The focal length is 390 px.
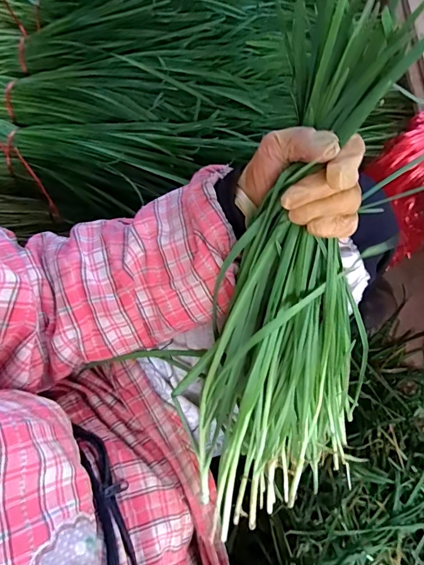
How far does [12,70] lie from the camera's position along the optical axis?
658 millimetres

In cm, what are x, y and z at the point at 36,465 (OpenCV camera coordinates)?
(-9.8, 10.5, 24.3)

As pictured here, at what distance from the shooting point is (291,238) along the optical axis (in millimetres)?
278

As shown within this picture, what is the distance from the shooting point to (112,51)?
0.612 m

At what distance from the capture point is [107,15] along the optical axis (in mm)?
601

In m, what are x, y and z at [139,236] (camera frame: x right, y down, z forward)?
(-0.055, -0.037, 0.321)

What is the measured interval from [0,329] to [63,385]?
0.303 ft

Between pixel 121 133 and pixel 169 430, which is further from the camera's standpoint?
pixel 121 133

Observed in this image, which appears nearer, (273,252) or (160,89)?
(273,252)

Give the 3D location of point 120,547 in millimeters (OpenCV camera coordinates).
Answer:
(-61, 185, 289)

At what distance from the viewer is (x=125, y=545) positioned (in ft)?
0.956

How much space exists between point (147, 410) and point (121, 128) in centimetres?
40.2

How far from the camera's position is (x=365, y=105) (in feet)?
0.803

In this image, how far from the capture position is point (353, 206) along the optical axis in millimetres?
271

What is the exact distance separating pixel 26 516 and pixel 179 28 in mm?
616

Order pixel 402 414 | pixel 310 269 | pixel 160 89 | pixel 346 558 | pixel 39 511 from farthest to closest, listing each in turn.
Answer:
pixel 402 414
pixel 160 89
pixel 346 558
pixel 310 269
pixel 39 511

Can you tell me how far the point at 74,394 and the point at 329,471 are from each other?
39.8 centimetres

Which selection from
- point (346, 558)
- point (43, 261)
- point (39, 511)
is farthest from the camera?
point (346, 558)

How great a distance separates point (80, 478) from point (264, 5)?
2.116ft

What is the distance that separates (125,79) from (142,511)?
0.547 metres

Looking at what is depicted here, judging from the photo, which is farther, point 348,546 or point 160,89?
point 160,89

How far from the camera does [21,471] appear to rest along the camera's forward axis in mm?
235

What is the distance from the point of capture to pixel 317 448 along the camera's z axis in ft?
1.172
